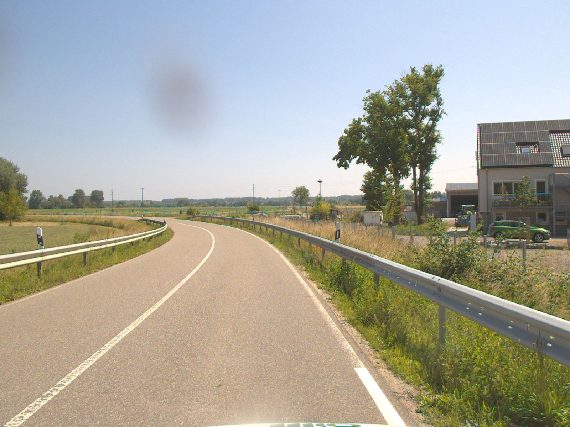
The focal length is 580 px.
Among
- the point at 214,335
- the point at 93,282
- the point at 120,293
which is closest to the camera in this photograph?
the point at 214,335

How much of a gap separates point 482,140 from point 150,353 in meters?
54.9

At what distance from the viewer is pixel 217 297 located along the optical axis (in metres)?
11.1

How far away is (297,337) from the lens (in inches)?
291

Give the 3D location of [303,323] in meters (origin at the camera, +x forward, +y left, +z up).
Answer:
(8.29, -0.26, -1.51)

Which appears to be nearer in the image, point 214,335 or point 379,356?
point 379,356

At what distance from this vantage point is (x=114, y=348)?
683cm

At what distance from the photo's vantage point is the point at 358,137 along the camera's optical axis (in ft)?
235

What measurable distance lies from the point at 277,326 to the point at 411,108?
60204mm

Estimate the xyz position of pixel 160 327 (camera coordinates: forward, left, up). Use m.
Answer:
(8.10, 1.76, -1.53)

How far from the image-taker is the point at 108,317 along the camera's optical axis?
9.15 m

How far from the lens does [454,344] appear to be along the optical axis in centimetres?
631

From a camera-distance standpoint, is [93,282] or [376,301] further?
[93,282]

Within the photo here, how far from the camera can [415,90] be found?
206 feet

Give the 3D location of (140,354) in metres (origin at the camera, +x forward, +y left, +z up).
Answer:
(6.60, 1.65, -1.54)

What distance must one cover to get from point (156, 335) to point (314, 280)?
255 inches

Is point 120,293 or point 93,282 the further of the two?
point 93,282

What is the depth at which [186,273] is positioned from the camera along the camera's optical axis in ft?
52.5

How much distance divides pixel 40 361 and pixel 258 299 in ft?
16.3

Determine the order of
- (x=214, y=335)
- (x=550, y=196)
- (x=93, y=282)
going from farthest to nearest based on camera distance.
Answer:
(x=550, y=196) > (x=93, y=282) > (x=214, y=335)

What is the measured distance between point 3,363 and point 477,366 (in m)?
4.93

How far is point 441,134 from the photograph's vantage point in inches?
2558

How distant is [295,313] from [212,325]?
1.49 meters
